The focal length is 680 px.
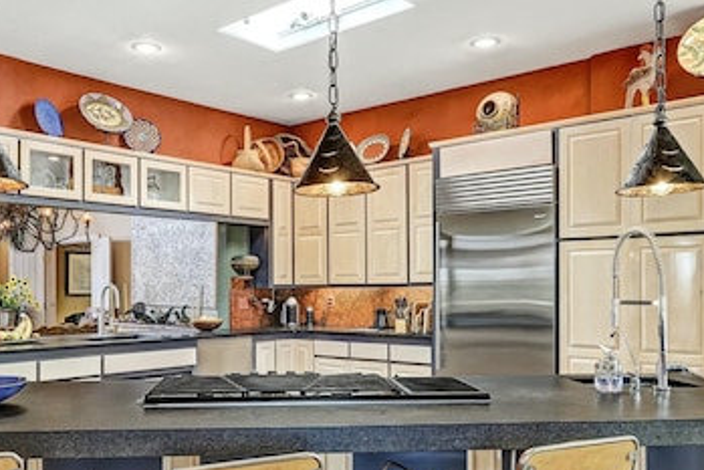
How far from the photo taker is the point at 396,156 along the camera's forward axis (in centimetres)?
602

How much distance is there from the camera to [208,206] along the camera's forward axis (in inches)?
220

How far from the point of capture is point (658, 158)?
8.45ft

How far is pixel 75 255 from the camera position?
4.96 meters

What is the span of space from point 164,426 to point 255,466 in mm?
364

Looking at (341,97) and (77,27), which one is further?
(341,97)

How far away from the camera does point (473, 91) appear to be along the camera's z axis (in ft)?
18.5

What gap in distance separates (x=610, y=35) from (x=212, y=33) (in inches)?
99.6

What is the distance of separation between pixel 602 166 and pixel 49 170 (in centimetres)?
365

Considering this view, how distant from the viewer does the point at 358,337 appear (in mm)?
5515

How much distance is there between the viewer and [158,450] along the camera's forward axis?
1.77 m

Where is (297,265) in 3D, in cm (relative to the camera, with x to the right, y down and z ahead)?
(-51, 29, 623)

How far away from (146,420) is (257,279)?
4.39 metres

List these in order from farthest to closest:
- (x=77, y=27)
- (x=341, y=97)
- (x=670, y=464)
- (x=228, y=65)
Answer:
(x=341, y=97) → (x=228, y=65) → (x=77, y=27) → (x=670, y=464)

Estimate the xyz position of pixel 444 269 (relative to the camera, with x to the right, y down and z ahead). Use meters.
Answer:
(0.68, 0.26, 5.14)

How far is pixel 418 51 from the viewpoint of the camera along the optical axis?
480 cm

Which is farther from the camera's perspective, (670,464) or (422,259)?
(422,259)

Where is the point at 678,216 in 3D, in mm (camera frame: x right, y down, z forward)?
(1903, -94, 4161)

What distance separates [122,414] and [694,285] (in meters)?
3.41

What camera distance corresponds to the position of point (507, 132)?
490 centimetres

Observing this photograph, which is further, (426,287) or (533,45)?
(426,287)

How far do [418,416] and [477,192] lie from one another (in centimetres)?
321

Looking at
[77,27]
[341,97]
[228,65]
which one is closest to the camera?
[77,27]
